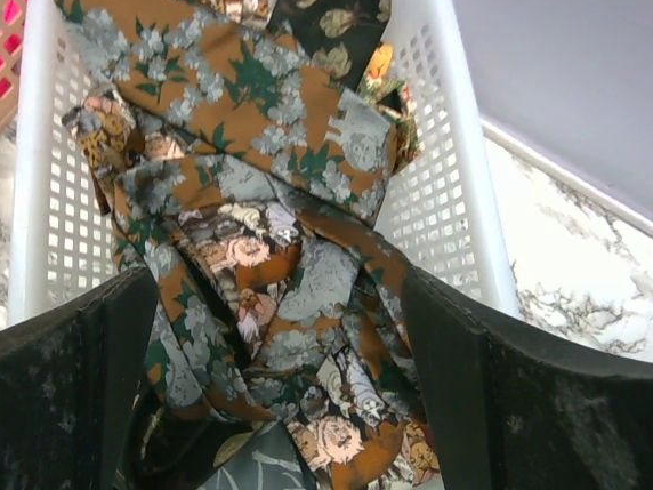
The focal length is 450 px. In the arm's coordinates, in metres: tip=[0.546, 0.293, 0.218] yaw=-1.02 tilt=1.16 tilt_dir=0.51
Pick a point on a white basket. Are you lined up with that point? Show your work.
White basket: pixel (38, 170)
Where the gripper would land if it went straight down: (267, 303)
Gap right in the image ≈ -0.126 m
Gap up in the image ≈ 0.072 m
Image right, in the arm's axes = (cos(yaw), sin(yaw)) = (cos(-1.02), sin(-1.02)) = (0.523, -0.852)
Image up, in the arm's axes = (-sin(yaw), cos(yaw)) = (0.852, 0.523)
Move = gap right × image right + gap up × image up = -0.126 × (0.523, -0.852) + 0.072 × (0.852, 0.523) = (-0.005, 0.145) m
New position = tip + move = (0.546, 0.293) + (-0.005, 0.145) = (0.541, 0.438) m
Distance to move = √((-0.005)² + 0.145²) = 0.145 m
Lined up (within 0.02 m)? 0.145 ≥ 0.02, so no
